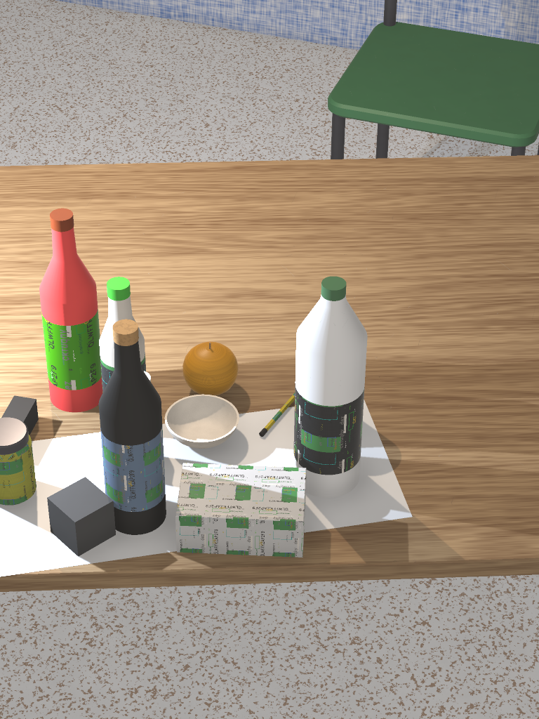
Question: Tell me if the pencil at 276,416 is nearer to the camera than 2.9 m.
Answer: yep

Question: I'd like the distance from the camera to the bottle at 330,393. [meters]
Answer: It's 1.9 m away.

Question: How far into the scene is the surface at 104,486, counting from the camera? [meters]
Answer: Approximately 2.1 m.

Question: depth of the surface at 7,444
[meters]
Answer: Roughly 2.0 m from the viewpoint.

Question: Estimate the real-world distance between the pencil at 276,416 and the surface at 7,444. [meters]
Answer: 0.4 m

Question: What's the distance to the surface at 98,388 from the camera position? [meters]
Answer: Looks like 2.2 m.

